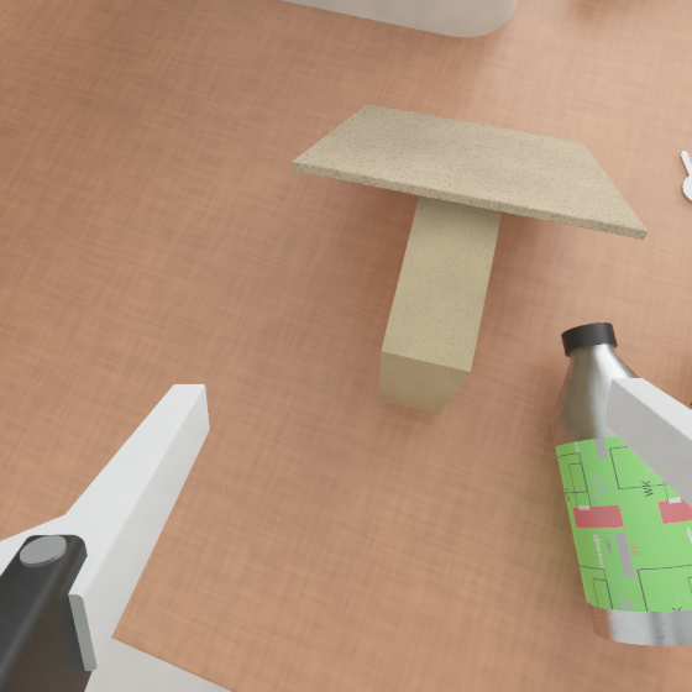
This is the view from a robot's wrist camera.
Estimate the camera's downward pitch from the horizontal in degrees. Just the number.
73

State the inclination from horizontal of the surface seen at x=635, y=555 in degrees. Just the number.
26

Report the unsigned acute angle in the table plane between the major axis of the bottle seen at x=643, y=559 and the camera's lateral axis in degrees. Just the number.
85

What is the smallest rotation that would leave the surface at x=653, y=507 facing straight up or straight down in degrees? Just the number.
2

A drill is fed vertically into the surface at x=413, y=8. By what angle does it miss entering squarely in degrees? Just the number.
90

